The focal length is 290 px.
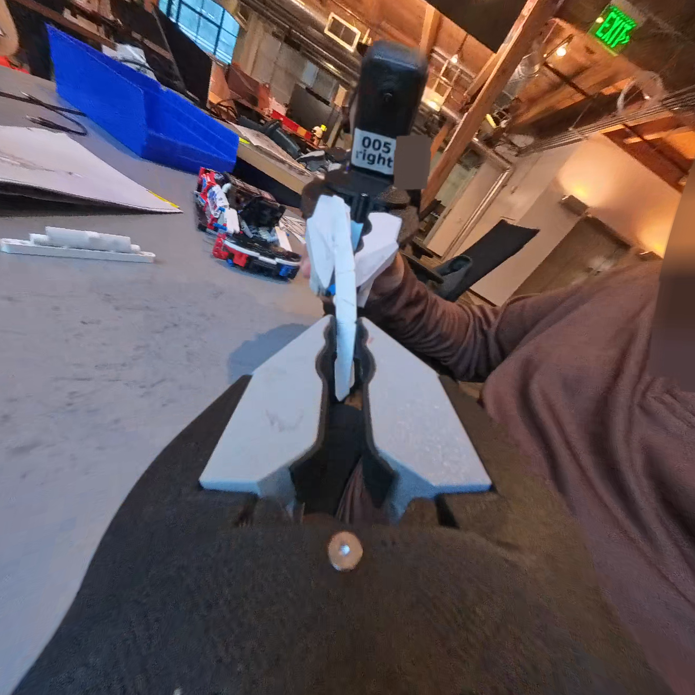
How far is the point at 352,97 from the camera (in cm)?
322.7

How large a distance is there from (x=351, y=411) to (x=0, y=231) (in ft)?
1.195

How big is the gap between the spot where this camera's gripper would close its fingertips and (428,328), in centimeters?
28.0

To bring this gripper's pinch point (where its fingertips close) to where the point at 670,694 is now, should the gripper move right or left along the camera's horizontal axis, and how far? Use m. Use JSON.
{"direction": "right", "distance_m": 0.044}

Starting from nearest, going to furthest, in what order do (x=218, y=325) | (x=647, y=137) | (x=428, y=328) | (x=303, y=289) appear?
(x=218, y=325) < (x=428, y=328) < (x=303, y=289) < (x=647, y=137)

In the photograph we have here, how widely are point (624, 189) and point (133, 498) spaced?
6.601m

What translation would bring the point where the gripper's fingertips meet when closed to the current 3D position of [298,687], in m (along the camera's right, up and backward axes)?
(-0.006, -0.058, 0.115)

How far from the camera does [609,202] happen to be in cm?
456.3

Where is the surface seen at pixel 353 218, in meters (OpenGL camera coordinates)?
(0.005, 0.105, -0.237)

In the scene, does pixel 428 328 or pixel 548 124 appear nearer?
pixel 428 328

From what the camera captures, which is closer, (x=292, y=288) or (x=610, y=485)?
(x=610, y=485)

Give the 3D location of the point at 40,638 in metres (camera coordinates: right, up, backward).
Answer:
(-0.105, -0.099, -0.099)

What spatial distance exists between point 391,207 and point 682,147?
638.3 cm

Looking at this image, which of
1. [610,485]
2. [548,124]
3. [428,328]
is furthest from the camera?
[548,124]

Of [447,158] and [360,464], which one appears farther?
[447,158]

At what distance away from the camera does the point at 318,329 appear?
0.391 ft

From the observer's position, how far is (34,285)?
0.686ft

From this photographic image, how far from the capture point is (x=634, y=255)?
482.1 centimetres

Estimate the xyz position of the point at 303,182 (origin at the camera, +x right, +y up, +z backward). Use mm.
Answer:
(-115, 436, -770)

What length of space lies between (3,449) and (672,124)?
19.884ft

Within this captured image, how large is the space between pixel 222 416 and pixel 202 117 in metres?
0.872

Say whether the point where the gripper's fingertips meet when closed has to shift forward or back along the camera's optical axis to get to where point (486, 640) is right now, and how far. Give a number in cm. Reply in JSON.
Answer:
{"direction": "back", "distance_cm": 11.2}

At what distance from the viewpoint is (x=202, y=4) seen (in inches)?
196.39

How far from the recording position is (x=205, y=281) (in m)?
0.323

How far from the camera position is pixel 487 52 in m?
4.530

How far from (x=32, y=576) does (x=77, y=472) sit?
0.135 feet

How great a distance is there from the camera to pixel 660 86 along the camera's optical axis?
2.894 m
